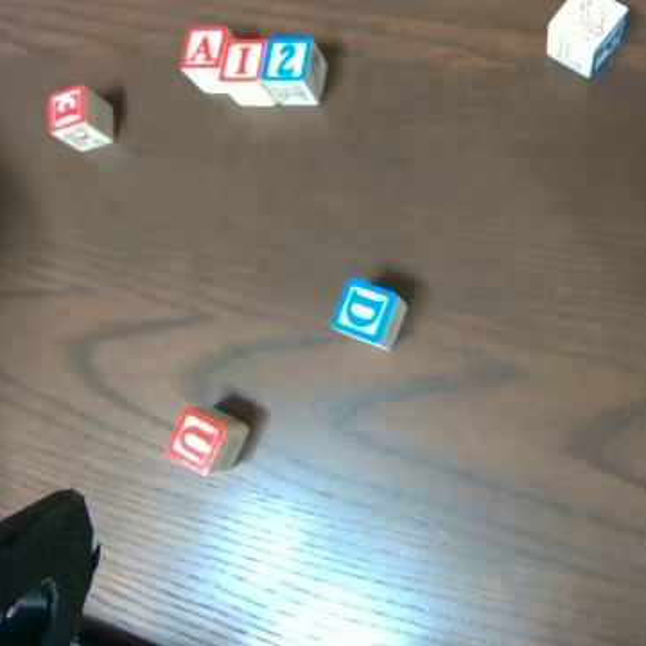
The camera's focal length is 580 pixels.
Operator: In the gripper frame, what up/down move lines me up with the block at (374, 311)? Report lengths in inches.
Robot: 2 down
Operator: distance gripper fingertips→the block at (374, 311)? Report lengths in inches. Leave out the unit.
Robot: 9
